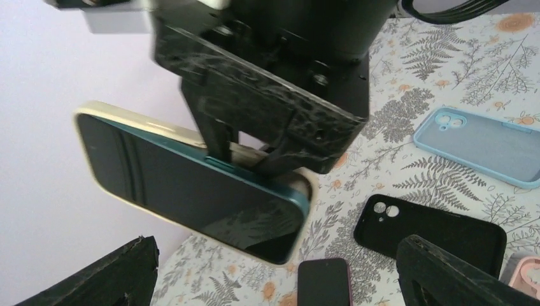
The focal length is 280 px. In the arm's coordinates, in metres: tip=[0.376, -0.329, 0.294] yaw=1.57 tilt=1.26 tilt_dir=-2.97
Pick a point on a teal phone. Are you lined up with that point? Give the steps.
Teal phone: pixel (158, 172)
Going straight down, the gripper lands: below the picture
Offset right in the picture ≈ -0.074 m
Offset up in the picture ≈ 0.062 m
Picture right, in the arm's axes = (cos(yaw), sin(yaw)) = (cos(1.57), sin(1.57)) = (0.001, 1.000)
Picture up, in the arm's axes = (-sin(yaw), cos(yaw)) = (-1.000, 0.001)
Move = offset right * picture right + offset up * picture up = -0.074 * (0.001, 1.000) + 0.062 * (-1.000, 0.001) = (-0.062, -0.074) m
New position = tip + move = (0.376, -0.329) + (-0.062, -0.074) = (0.314, -0.403) m
Distance to move = sqrt((-0.062)^2 + (-0.074)^2) = 0.097 m
Lined up (within 0.02 m)? 0.097 >= 0.02, so no
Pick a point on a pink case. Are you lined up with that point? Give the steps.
Pink case: pixel (522, 283)
Going straight down, the gripper lands: below the picture
Offset right in the picture ≈ 0.115 m
Offset up in the picture ≈ 0.053 m
Picture right, in the arm's axes = (cos(yaw), sin(yaw)) = (cos(1.57), sin(1.57)) = (0.001, 1.000)
Picture up, in the arm's axes = (-sin(yaw), cos(yaw)) = (-1.000, 0.001)
Move = offset right * picture right + offset up * picture up = 0.115 * (0.001, 1.000) + 0.053 * (-1.000, 0.001) = (-0.053, 0.115) m
New position = tip + move = (0.376, -0.329) + (-0.053, 0.115) = (0.323, -0.214) m
Distance to move = sqrt((-0.053)^2 + 0.115^2) = 0.127 m
Lined up (within 0.02 m)? 0.127 >= 0.02, so no
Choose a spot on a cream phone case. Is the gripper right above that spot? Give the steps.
Cream phone case: pixel (302, 180)
Going straight down, the gripper lands: below the picture
Offset right in the picture ≈ 0.002 m
Offset up in the picture ≈ 0.050 m
Picture right, in the arm's axes = (cos(yaw), sin(yaw)) = (cos(1.57), sin(1.57)) = (0.001, 1.000)
Picture up, in the arm's axes = (-sin(yaw), cos(yaw)) = (-1.000, 0.001)
Move = offset right * picture right + offset up * picture up = 0.002 * (0.001, 1.000) + 0.050 * (-1.000, 0.001) = (-0.050, 0.002) m
New position = tip + move = (0.376, -0.329) + (-0.050, 0.002) = (0.326, -0.327) m
Distance to move = sqrt((-0.050)^2 + 0.002^2) = 0.050 m
Lined up (within 0.02 m)? 0.050 >= 0.02, so no
